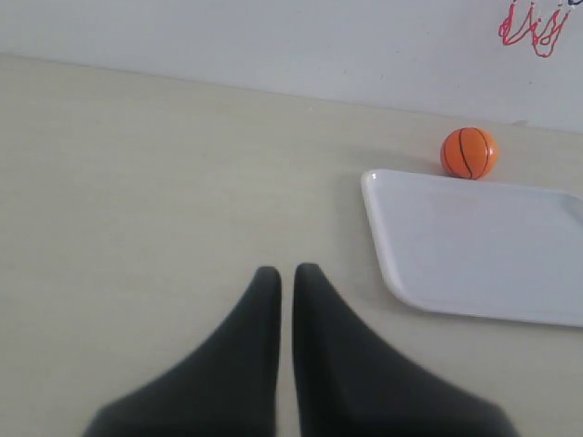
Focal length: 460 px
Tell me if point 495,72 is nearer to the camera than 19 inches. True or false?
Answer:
False.
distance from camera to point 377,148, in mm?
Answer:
That's 567 millimetres.
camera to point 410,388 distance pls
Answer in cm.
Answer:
About 6.4 centimetres from the camera.
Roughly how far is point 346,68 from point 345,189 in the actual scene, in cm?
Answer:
23.2 centimetres or so.
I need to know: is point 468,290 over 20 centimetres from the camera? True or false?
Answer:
True.
